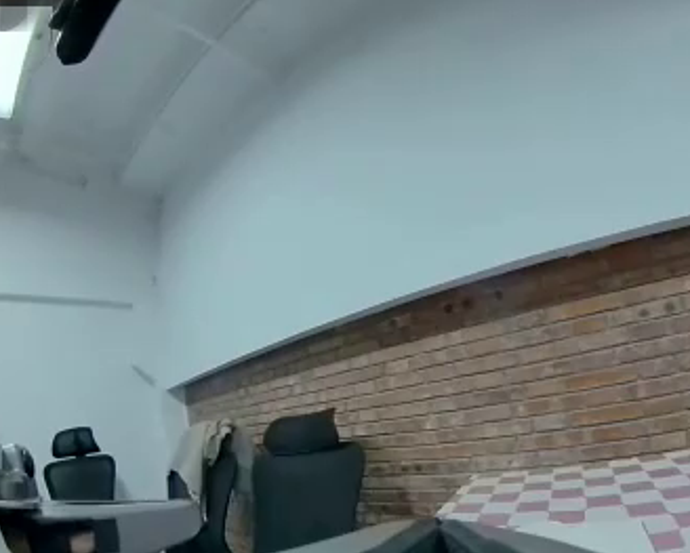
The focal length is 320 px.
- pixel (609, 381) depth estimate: 69.4cm
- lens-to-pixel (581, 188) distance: 78.1cm
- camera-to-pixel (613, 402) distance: 66.7cm
